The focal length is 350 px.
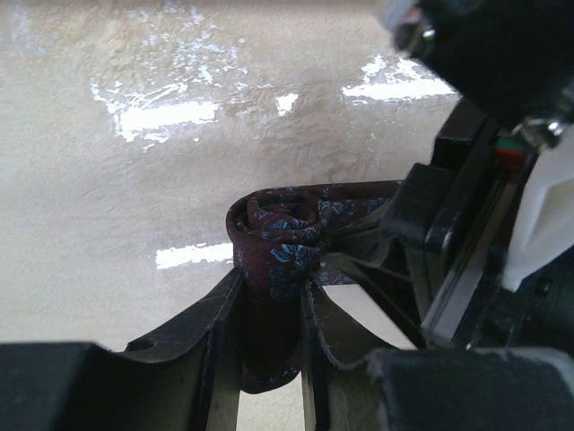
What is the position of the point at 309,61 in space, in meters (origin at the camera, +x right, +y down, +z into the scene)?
(0.010, -0.092, 0.204)

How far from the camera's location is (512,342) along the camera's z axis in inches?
3.13

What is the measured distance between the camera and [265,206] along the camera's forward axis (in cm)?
16.0

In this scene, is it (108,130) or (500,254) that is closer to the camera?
(500,254)

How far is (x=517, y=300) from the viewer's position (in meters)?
0.081

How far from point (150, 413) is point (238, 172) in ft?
0.577

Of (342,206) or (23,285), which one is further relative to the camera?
(23,285)

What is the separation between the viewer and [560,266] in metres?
0.087

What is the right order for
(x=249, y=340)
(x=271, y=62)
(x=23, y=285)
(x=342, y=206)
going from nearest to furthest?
1. (x=249, y=340)
2. (x=342, y=206)
3. (x=271, y=62)
4. (x=23, y=285)

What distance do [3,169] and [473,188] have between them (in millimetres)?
252

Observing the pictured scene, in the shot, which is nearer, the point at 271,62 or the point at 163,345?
the point at 163,345

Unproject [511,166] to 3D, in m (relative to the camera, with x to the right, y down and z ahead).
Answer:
(0.056, -0.013, 0.088)

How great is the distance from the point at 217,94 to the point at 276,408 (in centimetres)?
22.2

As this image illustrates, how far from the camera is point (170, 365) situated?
0.165 feet

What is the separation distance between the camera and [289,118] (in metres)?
0.211

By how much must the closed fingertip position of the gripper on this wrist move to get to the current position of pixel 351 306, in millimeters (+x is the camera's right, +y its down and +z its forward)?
(49, 37, 94)

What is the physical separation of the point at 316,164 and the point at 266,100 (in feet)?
0.160

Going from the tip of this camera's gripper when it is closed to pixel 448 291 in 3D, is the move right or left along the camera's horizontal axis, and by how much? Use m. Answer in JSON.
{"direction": "right", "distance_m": 0.043}

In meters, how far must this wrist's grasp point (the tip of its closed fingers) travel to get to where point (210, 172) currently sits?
0.095

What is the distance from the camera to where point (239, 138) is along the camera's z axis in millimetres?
212

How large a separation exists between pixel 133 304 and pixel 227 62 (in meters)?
0.166

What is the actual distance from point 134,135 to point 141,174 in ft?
0.078

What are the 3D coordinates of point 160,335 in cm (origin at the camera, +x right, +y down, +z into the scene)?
(-3.0, 2.6, 7.9)

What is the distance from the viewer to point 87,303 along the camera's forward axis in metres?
0.231

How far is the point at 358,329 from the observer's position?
8.5 centimetres

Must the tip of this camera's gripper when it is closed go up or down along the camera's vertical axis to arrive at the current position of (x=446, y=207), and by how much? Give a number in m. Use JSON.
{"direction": "up", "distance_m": 0.027}

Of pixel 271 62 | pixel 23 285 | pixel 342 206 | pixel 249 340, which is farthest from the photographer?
pixel 23 285
